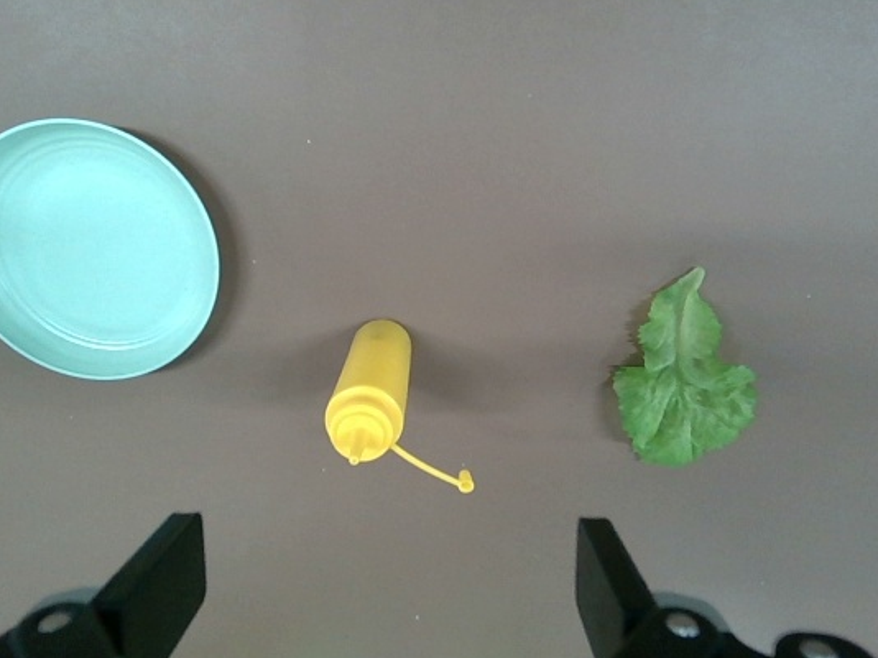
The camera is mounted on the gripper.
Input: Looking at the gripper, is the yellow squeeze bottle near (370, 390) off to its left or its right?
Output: Left
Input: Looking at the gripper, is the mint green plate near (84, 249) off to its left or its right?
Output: Left
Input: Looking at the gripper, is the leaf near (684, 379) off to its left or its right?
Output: Right
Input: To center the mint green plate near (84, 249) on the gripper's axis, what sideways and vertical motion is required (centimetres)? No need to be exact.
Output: 26 cm left / 6 cm up
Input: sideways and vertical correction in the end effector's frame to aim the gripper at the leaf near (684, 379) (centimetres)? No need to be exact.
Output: 21 cm right / 4 cm down
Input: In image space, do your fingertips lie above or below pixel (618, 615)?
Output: Above
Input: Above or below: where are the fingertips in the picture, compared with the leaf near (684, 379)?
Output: Below
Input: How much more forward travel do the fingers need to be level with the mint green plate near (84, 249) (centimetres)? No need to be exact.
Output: 33 cm
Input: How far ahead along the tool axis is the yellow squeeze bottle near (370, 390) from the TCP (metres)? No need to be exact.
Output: 0.22 m
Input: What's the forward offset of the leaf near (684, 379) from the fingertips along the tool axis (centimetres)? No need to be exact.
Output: 35 cm
